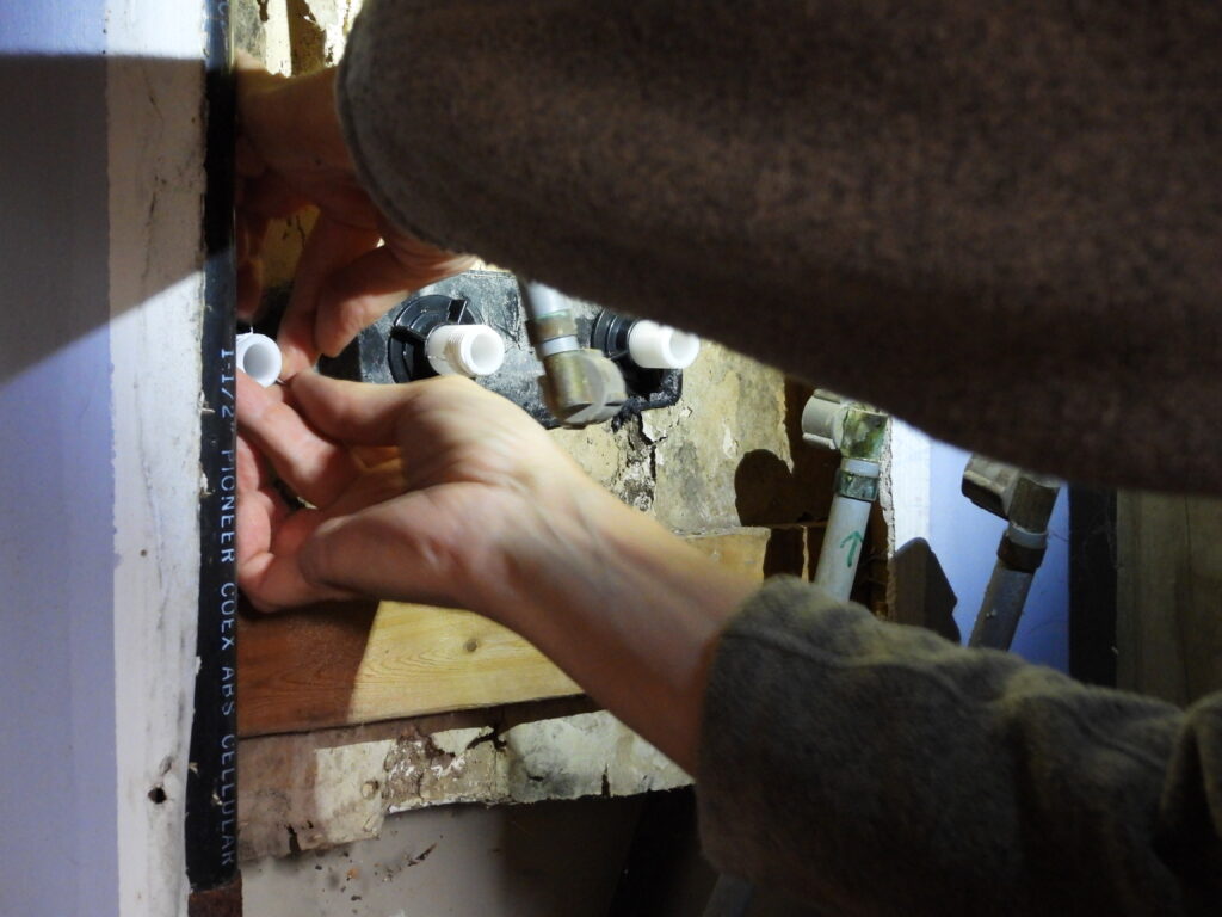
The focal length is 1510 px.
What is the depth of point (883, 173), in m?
0.437
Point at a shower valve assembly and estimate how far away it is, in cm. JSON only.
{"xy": [524, 351], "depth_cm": 87.1}
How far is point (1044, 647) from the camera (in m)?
1.118
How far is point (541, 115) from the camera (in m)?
0.464
